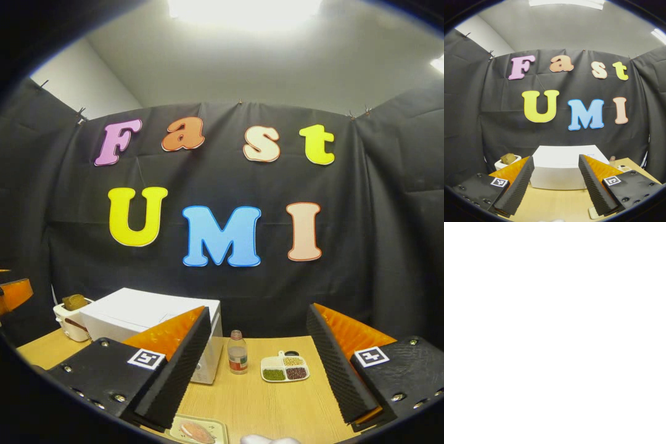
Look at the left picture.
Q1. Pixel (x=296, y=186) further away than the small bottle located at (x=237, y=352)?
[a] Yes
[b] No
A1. [a]

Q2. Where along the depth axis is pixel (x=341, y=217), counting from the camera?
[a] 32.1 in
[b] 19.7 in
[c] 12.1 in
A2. [a]

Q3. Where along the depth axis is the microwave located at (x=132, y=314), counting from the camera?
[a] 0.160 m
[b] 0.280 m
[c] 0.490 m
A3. [c]

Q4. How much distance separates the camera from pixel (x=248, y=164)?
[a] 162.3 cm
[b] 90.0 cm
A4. [b]

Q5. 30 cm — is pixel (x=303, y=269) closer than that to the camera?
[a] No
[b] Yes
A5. [a]

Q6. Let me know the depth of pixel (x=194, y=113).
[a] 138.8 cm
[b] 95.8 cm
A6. [b]

